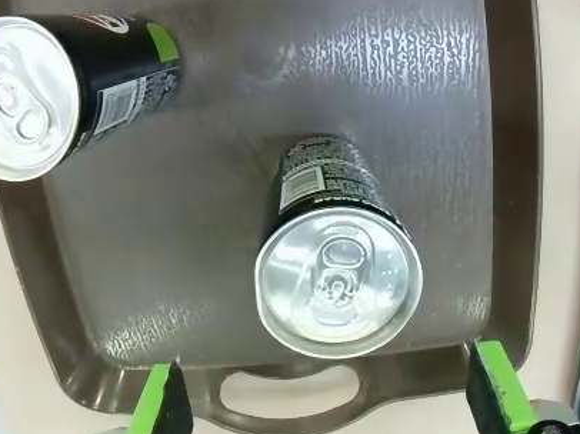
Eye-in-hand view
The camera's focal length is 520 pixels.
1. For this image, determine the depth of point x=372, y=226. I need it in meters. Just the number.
0.150
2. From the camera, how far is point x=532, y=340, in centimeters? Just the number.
27.2
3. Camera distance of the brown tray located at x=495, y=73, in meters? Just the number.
0.243
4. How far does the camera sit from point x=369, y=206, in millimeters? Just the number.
152
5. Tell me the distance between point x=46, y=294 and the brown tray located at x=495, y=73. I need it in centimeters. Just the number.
28.1
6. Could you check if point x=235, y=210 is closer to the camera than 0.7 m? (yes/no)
yes
